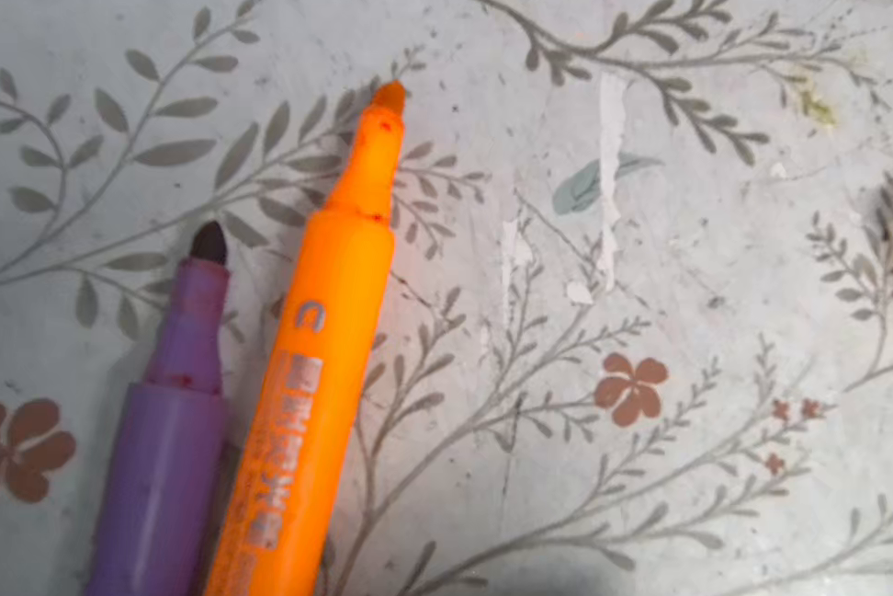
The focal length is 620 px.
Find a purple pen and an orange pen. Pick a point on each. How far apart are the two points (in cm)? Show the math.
Purple pen: pixel (150, 523), depth ≈ 9.1 cm
Orange pen: pixel (304, 419), depth ≈ 9.4 cm
Difference in the image plane ≈ 2.6 cm
Depth difference = 9.4 - 9.1 = 0.3 cm
Distance = √(difference in the image plane² + depth difference²) = √(2.6² + 0.3²) = 2.6 cm
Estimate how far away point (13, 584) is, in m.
0.097
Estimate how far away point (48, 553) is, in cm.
9.9
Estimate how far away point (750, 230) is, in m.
0.127
